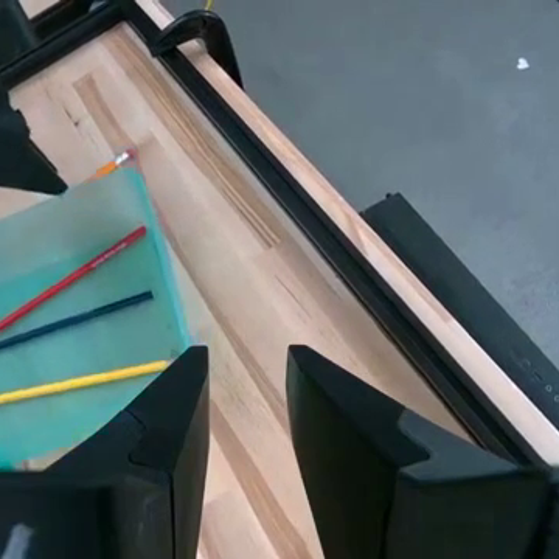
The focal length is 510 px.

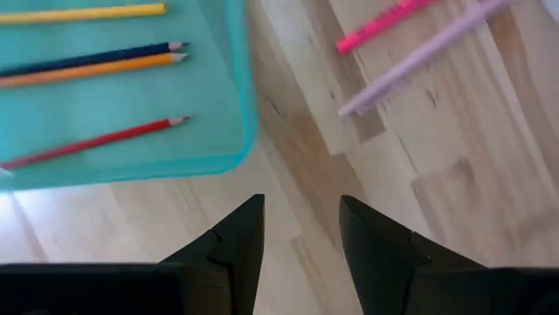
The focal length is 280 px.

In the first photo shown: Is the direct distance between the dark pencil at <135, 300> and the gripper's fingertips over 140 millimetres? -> yes
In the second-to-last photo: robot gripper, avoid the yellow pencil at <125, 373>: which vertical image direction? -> up
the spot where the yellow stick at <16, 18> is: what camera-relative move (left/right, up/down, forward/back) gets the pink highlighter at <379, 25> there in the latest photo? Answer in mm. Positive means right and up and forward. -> (-285, 21, 34)
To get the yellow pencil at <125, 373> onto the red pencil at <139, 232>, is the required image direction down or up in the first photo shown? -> up
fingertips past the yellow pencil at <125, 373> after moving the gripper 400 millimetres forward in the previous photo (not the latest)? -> yes
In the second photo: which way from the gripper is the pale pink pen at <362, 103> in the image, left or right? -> right
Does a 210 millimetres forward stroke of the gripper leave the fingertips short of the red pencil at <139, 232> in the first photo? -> yes
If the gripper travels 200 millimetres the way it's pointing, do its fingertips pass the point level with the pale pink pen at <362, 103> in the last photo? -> yes
